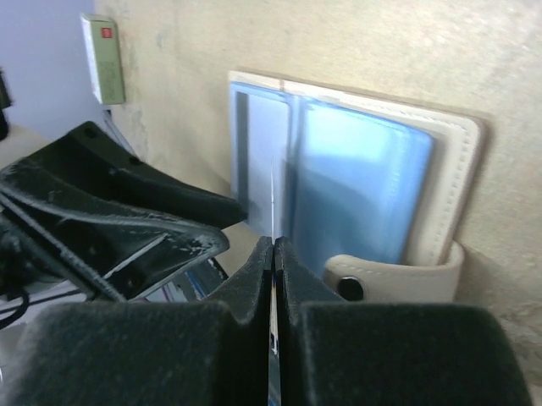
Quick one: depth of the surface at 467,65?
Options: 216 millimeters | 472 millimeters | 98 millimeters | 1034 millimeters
98 millimeters
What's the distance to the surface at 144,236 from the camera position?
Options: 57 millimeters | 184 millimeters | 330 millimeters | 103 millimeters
184 millimeters
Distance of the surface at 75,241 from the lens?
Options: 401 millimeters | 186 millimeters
186 millimeters
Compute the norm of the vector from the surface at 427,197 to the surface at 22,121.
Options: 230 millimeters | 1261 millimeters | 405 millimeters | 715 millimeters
715 millimeters
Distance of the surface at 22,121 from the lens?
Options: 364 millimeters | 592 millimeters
592 millimeters
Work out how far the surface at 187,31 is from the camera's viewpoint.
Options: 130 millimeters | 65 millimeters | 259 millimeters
259 millimeters
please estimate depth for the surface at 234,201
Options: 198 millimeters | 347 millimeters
198 millimeters
